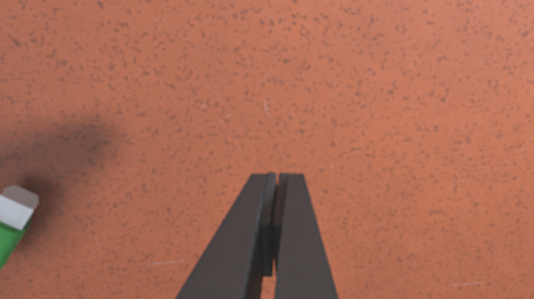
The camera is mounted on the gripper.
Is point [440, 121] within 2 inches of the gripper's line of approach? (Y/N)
N

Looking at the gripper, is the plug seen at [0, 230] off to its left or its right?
left

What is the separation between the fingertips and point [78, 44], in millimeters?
132 millimeters

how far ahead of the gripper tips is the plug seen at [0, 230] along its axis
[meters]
0.078 meters

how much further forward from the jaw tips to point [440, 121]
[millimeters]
102 millimeters

